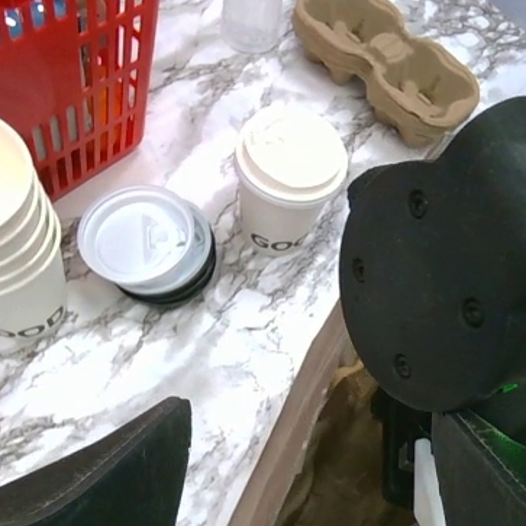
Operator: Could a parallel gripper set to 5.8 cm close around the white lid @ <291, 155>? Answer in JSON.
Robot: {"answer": false}
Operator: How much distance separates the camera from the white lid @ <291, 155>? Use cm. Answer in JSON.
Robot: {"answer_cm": 43.4}
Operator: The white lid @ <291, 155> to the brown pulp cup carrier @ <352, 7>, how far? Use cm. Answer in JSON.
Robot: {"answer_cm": 30.1}
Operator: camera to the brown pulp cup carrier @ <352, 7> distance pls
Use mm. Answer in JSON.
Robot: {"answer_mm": 625}
